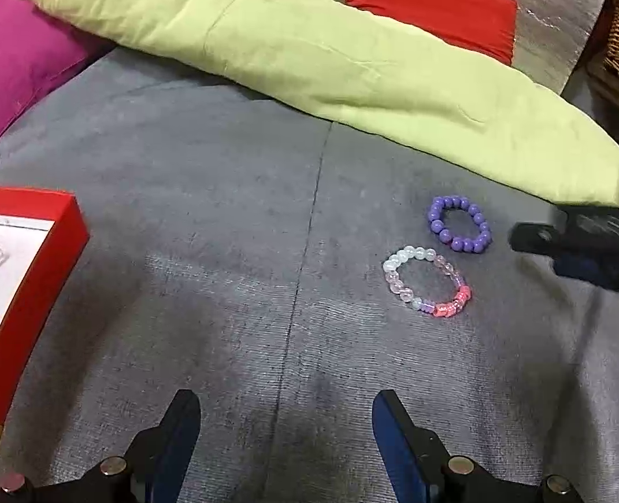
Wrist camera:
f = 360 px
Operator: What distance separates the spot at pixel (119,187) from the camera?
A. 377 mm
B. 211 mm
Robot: B. 211 mm
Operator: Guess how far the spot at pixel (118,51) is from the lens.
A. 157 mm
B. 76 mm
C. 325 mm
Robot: C. 325 mm
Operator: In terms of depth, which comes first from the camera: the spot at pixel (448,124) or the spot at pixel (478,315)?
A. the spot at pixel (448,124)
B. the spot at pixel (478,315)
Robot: B. the spot at pixel (478,315)
